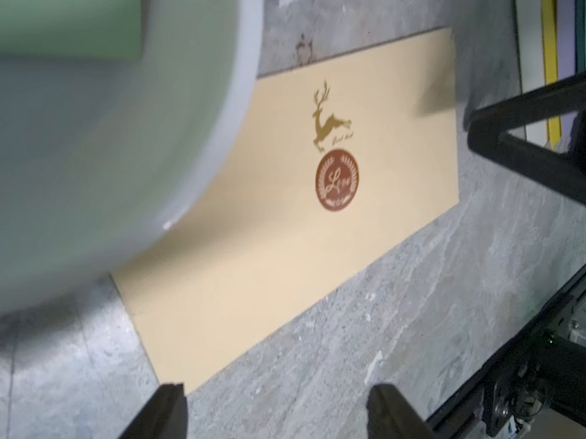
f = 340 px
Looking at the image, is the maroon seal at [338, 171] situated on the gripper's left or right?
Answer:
Right
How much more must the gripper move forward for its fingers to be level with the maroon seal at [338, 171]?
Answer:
10.1 centimetres
